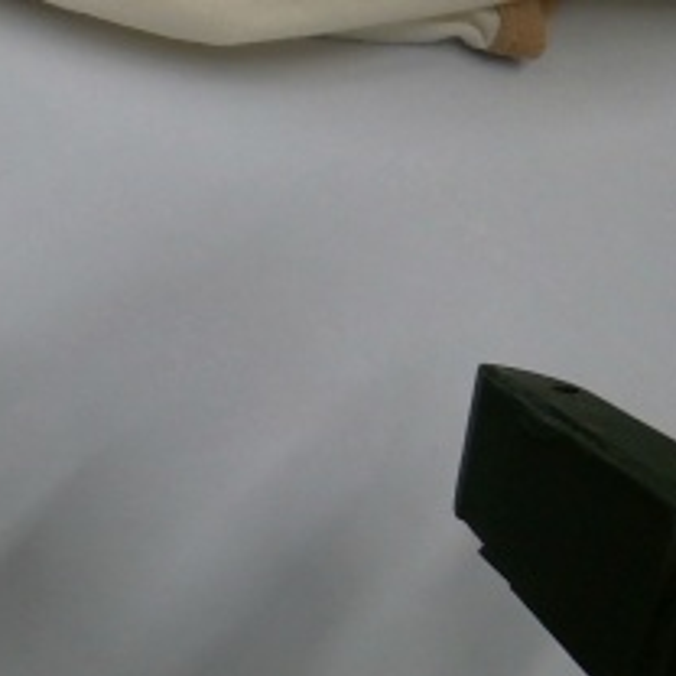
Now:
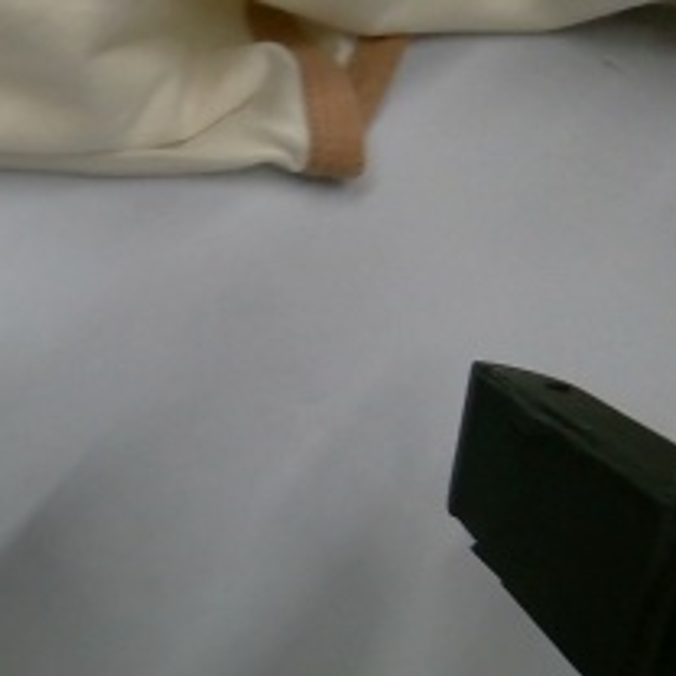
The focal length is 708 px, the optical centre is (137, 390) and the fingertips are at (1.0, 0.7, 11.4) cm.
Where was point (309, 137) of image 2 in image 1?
[499, 19]
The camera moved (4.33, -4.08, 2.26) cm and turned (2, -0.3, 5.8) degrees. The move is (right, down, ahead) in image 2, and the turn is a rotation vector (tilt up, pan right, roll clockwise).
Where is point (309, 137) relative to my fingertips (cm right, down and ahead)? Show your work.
In image 1: (499, 19)
Lens distortion: small
With the camera's turn undone = (499, 19) rotated by (-2, 0.3, -5.8) degrees = (459, 15)
Shift in x = 459 − 309 = 150 px
Pixels from centre = 459 − 137 = 322 px
Depth = (focal length × move right − pixels from centre × move ahead) / shift = (708 × 4.33 − 322 × 2.26) / 150 = (3065.64 − 727.72) / 150 = 2337.92 / 150 = 15.6 cm
Right of the camera = (x − centre x) × depth / focal length = (309 − 137) × 15.6 / 708 = 3.8 cm
Down from the camera = (y − centre y) × depth / focal length = (137 − 390) × 15.6 / 708 = -5.6 cm
Offset = (right, down, depth) − fingertips = (3.8, -5.6, 15.6) − (1.0, 0.7, 11.4) = (2.8, -6.3, 4.2) cm
Between the fingers? no
